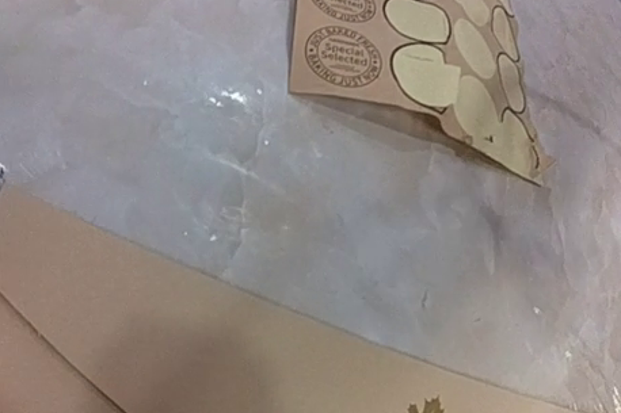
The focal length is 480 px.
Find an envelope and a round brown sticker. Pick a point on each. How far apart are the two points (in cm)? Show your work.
Envelope: pixel (115, 409), depth ≈ 8.6 cm
Round brown sticker: pixel (342, 57), depth ≈ 13.8 cm
Gap in the image plane ≈ 10.2 cm
Depth gap = 13.8 − 8.6 = 5.2 cm
Total distance = √(gap in the image plane² + depth gap²) = √(10.2² + 5.2²) = 11.4 cm
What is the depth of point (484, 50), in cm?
17.2
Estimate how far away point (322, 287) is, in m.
0.118
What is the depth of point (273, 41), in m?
0.135
